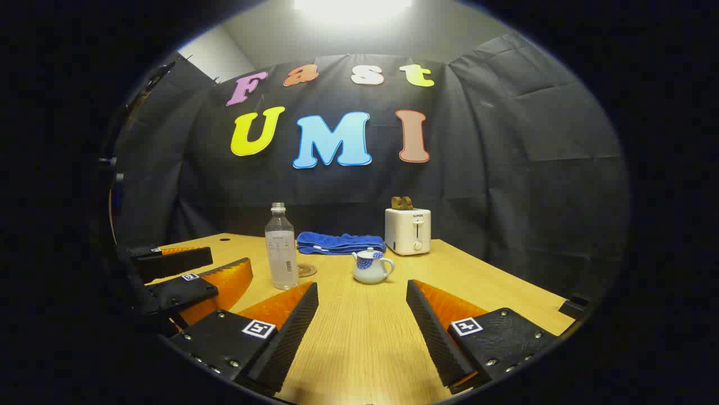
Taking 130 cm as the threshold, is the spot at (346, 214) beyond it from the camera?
no
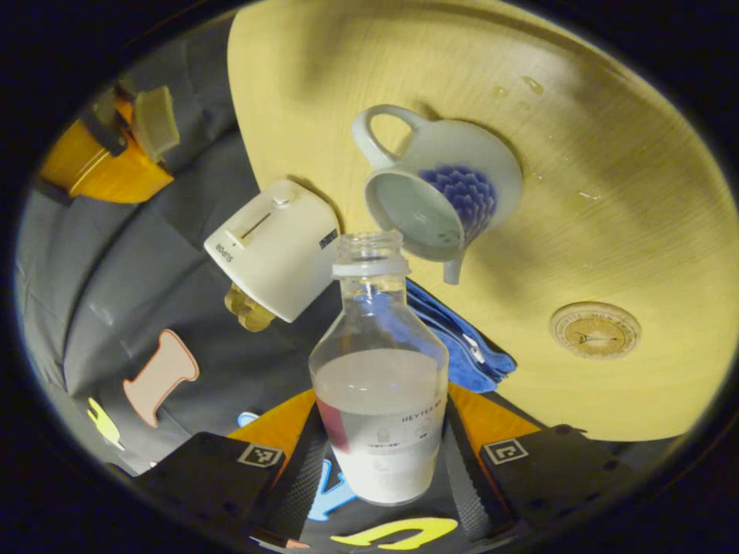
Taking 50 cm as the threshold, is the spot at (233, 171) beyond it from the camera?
no
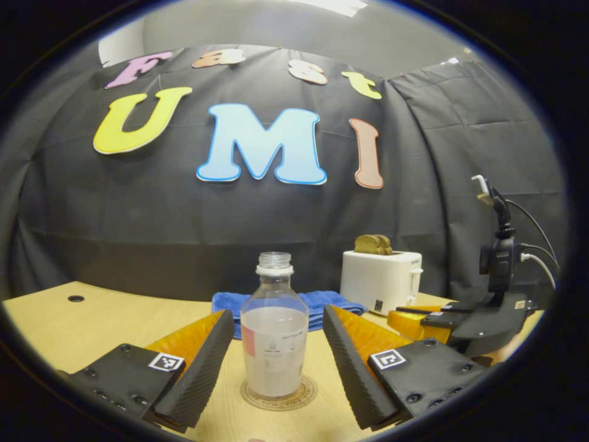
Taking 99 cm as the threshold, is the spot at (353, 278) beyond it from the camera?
no
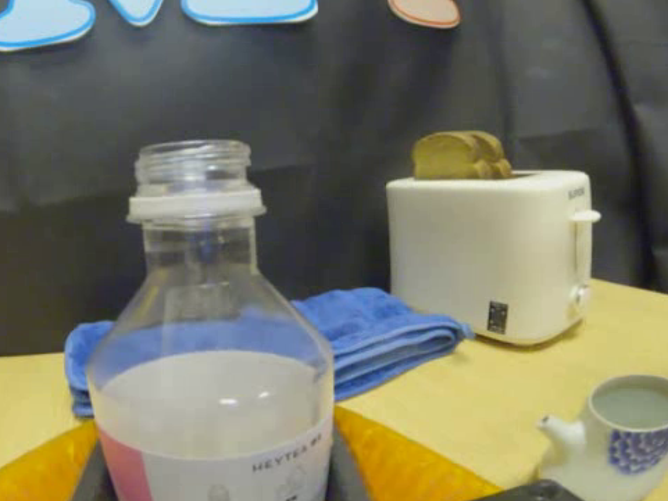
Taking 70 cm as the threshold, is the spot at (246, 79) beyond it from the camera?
no
